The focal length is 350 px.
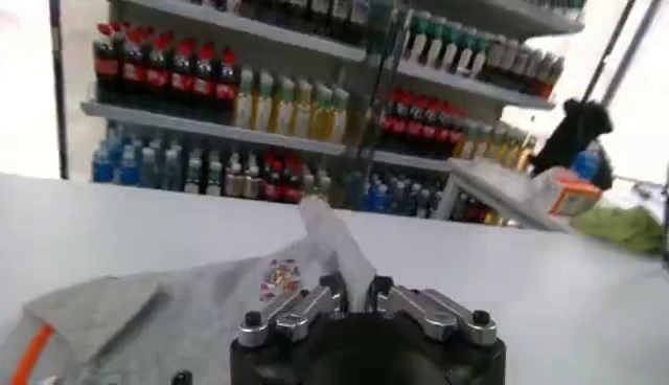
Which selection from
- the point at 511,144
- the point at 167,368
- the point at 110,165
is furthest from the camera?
the point at 511,144

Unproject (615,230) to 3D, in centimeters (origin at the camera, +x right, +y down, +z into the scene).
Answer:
(70.0, 8.4, 85.6)

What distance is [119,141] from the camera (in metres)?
1.278

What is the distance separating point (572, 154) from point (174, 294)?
4.992 feet

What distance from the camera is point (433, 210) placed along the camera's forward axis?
1607 millimetres

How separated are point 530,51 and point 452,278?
142.5 cm

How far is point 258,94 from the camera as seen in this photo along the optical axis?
1.234 m

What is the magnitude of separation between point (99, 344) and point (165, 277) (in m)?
0.084

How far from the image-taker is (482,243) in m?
0.644

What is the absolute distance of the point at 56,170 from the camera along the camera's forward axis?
5.566 feet

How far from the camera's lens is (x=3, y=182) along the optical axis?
441 mm

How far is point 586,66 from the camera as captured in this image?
2212 mm

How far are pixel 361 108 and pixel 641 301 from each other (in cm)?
95.5

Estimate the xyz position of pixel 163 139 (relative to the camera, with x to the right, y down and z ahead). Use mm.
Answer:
(-663, -221, 1323)

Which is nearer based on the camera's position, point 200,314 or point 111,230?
point 200,314

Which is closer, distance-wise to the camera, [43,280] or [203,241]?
[43,280]

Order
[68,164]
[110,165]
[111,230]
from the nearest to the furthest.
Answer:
[111,230] < [68,164] < [110,165]

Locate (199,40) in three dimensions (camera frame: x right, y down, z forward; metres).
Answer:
(-0.547, -0.628, 1.376)

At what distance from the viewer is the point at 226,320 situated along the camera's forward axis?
0.991 ft

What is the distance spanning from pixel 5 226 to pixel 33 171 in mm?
1727

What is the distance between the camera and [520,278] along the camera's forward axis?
1.807 feet

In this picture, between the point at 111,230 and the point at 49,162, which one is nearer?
the point at 111,230

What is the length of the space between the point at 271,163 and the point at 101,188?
884 millimetres
